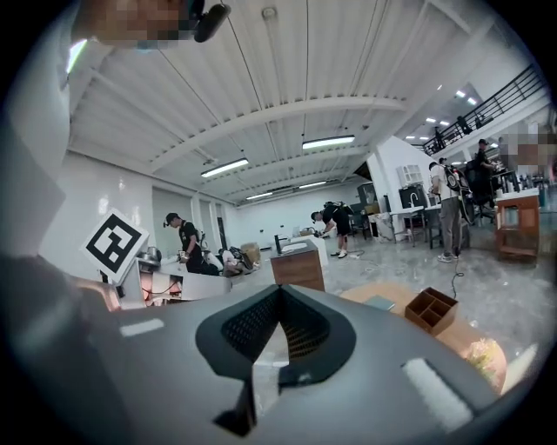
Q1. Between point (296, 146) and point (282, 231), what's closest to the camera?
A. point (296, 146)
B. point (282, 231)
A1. A. point (296, 146)

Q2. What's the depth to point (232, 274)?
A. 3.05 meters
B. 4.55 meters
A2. A. 3.05 meters

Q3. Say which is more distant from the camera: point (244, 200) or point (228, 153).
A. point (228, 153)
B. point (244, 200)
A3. B. point (244, 200)

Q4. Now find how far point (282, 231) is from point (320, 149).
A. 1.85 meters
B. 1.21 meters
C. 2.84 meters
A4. C. 2.84 meters

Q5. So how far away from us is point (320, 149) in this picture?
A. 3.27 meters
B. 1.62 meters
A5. A. 3.27 meters

